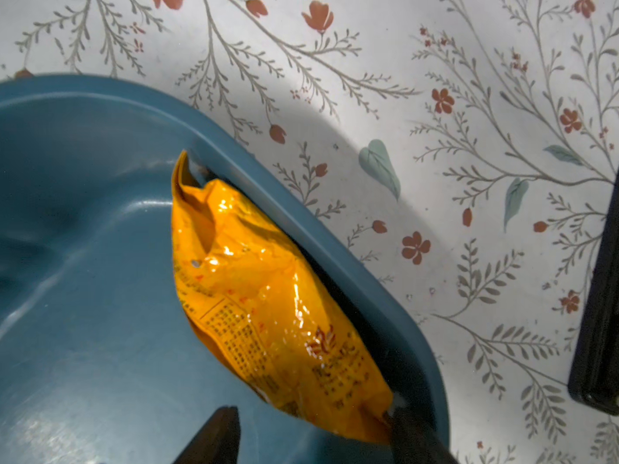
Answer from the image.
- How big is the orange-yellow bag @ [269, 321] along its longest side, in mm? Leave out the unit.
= 94
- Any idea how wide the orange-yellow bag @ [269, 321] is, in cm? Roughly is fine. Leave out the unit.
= 4
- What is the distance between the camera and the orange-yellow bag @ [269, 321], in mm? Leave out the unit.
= 95
